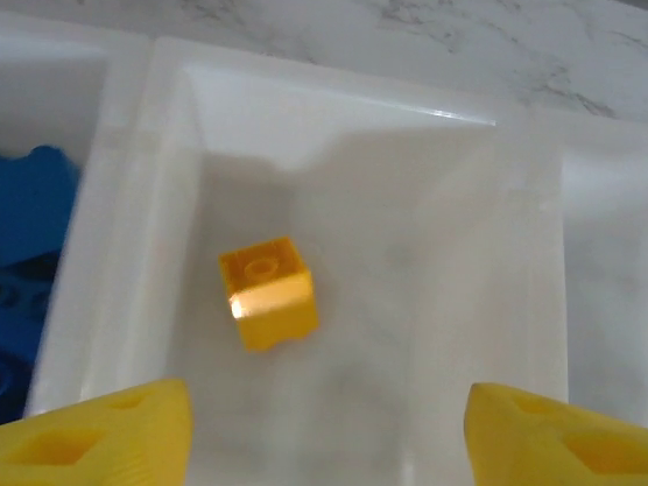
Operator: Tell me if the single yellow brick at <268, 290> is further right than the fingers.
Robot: no
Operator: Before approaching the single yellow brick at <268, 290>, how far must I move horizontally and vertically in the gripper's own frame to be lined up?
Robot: 2.3 centimeters left, 2.0 centimeters down
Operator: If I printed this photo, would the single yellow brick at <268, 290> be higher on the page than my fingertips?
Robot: yes
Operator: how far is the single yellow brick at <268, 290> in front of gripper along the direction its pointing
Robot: roughly 7.4 centimeters
